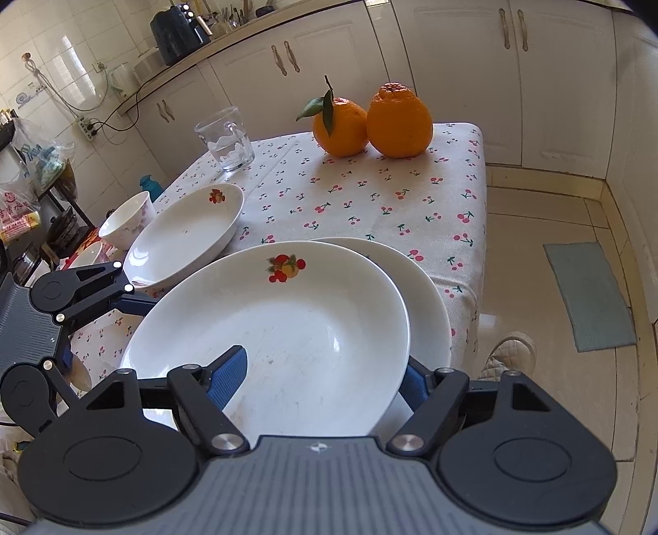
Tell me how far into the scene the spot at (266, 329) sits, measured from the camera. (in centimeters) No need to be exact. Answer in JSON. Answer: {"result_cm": 18}
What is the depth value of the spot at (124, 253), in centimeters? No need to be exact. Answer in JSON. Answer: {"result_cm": 43}
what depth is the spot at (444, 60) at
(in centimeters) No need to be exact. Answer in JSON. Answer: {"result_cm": 74}
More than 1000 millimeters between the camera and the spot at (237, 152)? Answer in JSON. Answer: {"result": false}
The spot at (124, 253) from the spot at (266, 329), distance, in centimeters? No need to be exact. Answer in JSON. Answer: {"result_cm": 38}
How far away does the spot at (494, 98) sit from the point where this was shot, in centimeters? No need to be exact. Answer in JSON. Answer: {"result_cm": 76}
